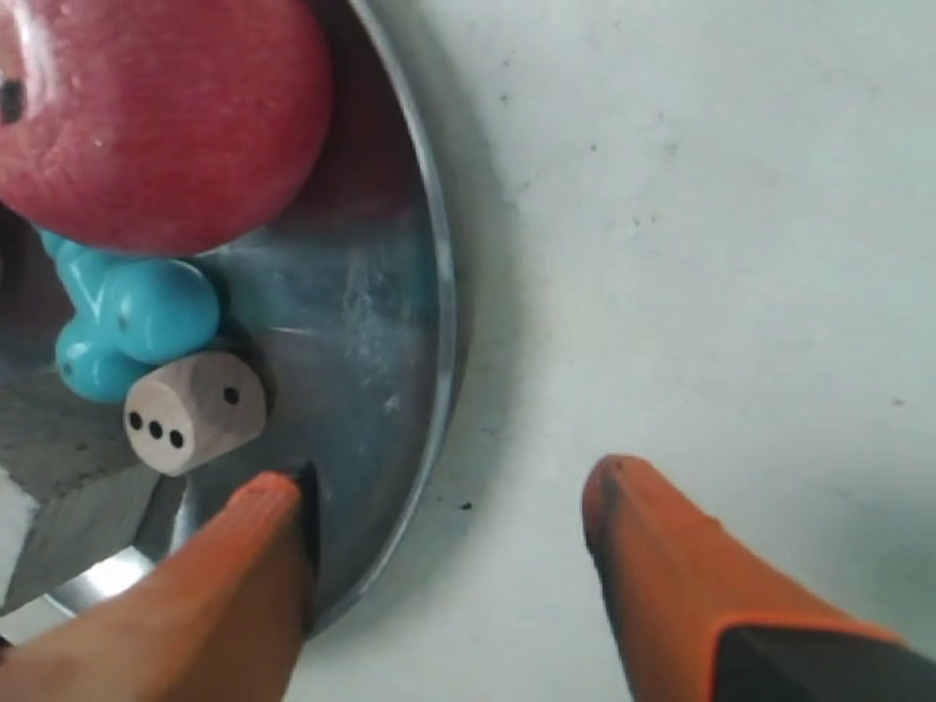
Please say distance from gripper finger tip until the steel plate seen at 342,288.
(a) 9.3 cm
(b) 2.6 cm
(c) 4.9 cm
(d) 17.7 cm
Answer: a
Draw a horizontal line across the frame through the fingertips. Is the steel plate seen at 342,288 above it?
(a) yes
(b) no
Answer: a
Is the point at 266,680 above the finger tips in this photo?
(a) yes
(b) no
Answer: b
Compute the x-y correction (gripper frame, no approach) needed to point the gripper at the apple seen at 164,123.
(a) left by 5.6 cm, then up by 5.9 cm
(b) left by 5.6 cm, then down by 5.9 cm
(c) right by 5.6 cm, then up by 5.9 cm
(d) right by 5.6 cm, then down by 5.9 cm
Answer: a
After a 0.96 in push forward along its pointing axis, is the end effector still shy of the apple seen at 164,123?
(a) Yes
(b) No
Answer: a
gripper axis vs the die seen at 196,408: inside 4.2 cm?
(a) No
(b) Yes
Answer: a
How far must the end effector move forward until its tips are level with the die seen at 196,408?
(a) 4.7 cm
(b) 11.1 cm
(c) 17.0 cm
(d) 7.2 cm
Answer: d
